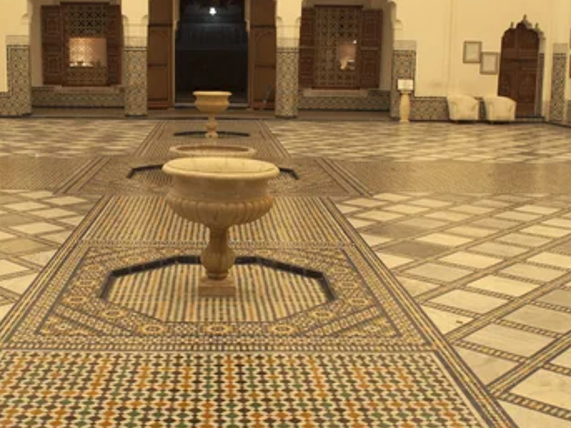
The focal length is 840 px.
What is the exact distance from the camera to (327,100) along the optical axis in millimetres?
13822

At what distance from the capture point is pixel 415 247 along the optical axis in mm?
4323

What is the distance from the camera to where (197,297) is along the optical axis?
133 inches

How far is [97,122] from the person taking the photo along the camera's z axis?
36.4 feet

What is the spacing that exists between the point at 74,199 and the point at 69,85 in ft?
27.8

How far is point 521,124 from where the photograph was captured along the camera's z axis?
11.9 m

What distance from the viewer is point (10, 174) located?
250 inches

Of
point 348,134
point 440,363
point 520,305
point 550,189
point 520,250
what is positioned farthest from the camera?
point 348,134

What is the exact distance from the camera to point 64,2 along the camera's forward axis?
13.1 meters

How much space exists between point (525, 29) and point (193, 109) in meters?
5.14

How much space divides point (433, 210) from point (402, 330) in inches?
93.4

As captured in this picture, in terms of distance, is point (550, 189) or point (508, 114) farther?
point (508, 114)

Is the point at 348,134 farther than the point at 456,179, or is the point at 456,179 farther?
the point at 348,134

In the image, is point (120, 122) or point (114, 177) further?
point (120, 122)

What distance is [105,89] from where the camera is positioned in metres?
13.4

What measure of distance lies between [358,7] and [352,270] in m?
10.6

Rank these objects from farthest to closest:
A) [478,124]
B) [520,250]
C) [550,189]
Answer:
[478,124] → [550,189] → [520,250]

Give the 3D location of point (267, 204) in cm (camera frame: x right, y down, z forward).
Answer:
(-8, -4, 339)

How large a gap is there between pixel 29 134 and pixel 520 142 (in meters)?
5.53

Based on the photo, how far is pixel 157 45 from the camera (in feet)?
42.8

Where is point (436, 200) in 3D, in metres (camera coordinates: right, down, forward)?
(1.00, -0.09, 5.67)

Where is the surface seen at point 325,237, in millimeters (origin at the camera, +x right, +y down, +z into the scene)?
(209, 122, 4488)

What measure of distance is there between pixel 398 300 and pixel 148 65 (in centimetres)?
1038
